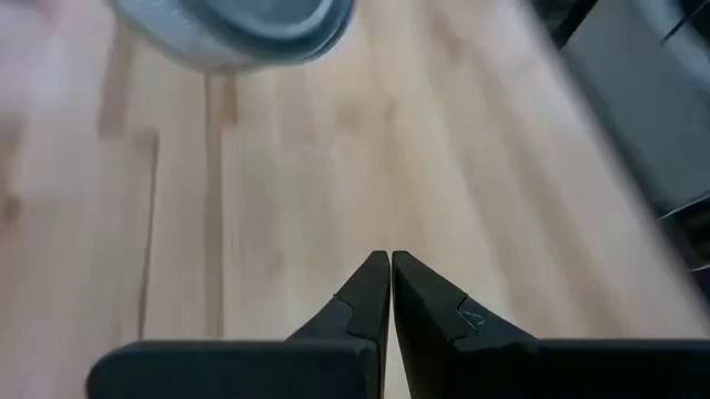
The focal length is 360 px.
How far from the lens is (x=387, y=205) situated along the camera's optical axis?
0.260m

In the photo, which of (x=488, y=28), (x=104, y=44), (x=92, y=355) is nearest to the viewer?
(x=92, y=355)

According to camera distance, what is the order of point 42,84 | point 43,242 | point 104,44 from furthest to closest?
1. point 104,44
2. point 42,84
3. point 43,242

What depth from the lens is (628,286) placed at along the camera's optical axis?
25.2cm

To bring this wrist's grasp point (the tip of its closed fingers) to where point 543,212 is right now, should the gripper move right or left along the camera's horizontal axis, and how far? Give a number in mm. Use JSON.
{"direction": "right", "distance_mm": 131}

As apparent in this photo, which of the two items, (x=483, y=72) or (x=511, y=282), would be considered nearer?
(x=511, y=282)

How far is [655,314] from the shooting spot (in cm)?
24.5

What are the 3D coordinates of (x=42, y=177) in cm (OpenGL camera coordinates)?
(-21.1, 1.7, -23.7)

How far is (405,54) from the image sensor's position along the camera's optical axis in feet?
1.111

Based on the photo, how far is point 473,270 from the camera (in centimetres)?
24.4

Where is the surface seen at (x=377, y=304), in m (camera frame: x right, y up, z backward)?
(0.004, -0.020, -0.070)

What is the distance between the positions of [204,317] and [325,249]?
8.3 centimetres

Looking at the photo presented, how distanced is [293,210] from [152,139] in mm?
119

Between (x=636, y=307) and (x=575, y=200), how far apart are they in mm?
86

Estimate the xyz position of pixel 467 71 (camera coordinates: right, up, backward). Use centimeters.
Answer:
(10.4, 12.5, -33.8)

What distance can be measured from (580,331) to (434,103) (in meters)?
0.205

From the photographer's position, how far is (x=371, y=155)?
279mm

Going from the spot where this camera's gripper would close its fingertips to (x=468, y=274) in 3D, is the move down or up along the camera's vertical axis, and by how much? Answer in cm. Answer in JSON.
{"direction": "down", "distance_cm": 2.9}

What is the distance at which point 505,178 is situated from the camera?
11.18 inches

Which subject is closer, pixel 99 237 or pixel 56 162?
pixel 99 237

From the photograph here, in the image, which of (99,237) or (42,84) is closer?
(99,237)

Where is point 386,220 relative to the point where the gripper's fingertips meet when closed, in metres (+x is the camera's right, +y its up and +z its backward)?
(0.010, 0.007, -0.145)

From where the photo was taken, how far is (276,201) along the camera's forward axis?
251mm

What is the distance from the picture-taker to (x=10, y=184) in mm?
233

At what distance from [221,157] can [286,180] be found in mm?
51

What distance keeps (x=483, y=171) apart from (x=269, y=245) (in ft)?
0.569

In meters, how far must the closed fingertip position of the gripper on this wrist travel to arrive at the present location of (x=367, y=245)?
0.135
